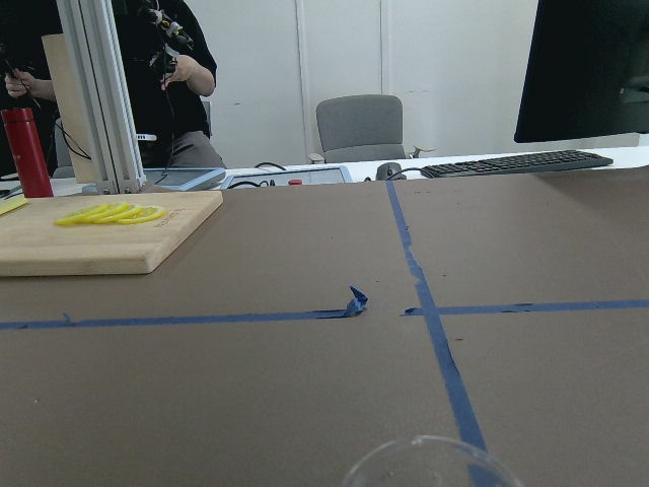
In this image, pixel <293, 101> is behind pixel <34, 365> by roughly 2207 mm.
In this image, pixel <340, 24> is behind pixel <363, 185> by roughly 1684 mm.
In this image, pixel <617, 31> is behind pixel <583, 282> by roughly 338 mm.
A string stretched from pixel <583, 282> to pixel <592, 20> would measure 514 mm.
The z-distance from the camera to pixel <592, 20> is 680 mm.
